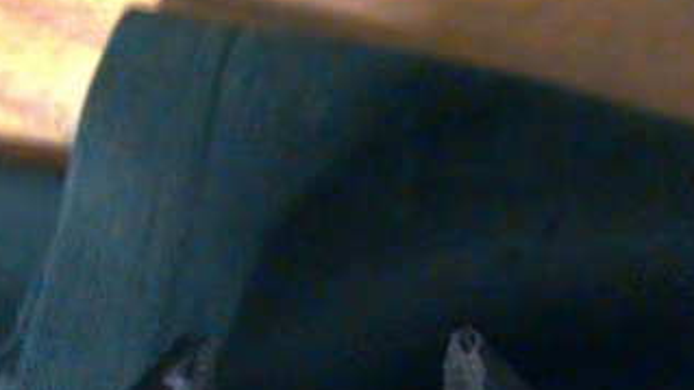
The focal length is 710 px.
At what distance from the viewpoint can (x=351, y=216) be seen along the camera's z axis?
0.383ft

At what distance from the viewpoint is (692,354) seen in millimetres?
117

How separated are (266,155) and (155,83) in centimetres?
2.3

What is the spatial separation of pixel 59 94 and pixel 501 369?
95mm

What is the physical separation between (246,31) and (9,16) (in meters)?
0.048

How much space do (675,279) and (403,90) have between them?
5.3 cm

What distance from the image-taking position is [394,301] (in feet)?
0.381

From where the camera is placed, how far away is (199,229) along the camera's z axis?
0.115 metres

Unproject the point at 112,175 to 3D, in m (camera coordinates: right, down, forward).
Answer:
(-0.039, -0.003, 0.116)

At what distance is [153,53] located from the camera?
11.8 cm

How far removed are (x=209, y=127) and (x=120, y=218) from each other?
0.021m

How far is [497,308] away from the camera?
0.380 ft

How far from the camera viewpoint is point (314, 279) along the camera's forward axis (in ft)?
0.381

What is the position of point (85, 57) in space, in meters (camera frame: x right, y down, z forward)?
(-0.050, -0.026, 0.130)

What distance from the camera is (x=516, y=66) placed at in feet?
0.406

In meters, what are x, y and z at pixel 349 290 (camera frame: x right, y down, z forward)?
(0.000, 0.015, 0.116)

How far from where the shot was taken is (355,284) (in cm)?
11.6
